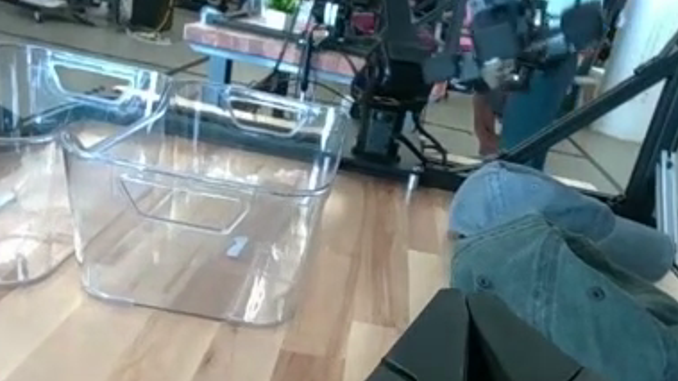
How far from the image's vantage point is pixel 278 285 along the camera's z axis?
40.7 cm

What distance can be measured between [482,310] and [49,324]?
328 millimetres

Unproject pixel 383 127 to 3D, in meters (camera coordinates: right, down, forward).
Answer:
(0.059, -0.078, 0.734)

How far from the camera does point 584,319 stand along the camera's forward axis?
34.7 centimetres

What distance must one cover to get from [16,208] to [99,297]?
13.5 centimetres

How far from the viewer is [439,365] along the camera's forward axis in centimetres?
7.2

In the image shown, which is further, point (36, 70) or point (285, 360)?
point (36, 70)

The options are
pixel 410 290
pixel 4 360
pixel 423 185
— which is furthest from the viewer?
pixel 423 185

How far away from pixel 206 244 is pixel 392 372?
1.095 ft

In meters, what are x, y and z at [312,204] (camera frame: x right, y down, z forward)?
(-0.016, 0.010, 0.388)

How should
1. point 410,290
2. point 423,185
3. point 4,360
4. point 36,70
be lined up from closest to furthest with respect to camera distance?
1. point 4,360
2. point 410,290
3. point 36,70
4. point 423,185

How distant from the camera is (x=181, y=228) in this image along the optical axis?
388 millimetres

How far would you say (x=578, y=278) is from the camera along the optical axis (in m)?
0.35

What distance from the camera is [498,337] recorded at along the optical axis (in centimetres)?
8.1

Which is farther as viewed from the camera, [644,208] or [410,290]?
[644,208]

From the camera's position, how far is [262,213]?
15.20 inches

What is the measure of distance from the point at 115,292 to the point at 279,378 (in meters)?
0.12

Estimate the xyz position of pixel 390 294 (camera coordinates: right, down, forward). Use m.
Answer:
(0.040, 0.079, 0.436)

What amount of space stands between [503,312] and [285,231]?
306 mm

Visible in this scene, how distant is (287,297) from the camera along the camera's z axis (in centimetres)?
40.9

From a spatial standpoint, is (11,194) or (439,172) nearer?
(11,194)

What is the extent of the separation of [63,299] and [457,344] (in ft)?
1.16

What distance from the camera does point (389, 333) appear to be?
389 millimetres
